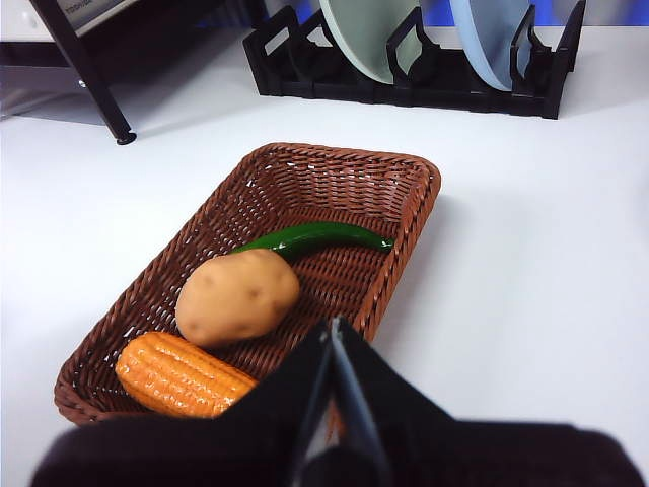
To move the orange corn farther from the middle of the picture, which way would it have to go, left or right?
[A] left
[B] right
[A] left
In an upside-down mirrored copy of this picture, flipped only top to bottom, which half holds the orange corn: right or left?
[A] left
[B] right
[A] left
